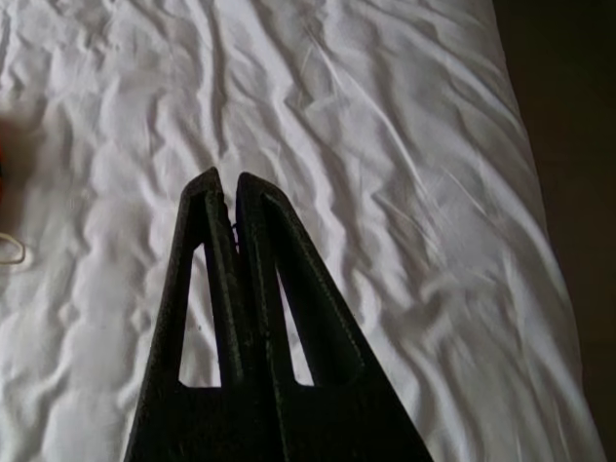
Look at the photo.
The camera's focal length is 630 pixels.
Along the camera's viewing axis, the surface at [42, 233] is 0.552 meters out.
The range from the camera to the surface at [578, 29] is 1.758 meters.
Between the surface at [537, 7] and the surface at [145, 290], the lens is nearest to the surface at [145, 290].
In camera coordinates, the surface at [8, 106] has a depth of 0.625 meters.
The camera is separated from the surface at [74, 134] by 0.616 meters.
The distance separating the surface at [8, 106] and the surface at [578, 29] is roughly 1.560 meters.
The surface at [155, 191] sits 0.590 meters from the camera.
The Euclidean distance from the surface at [537, 7] to the surface at [74, 134] measures 1.570 meters.
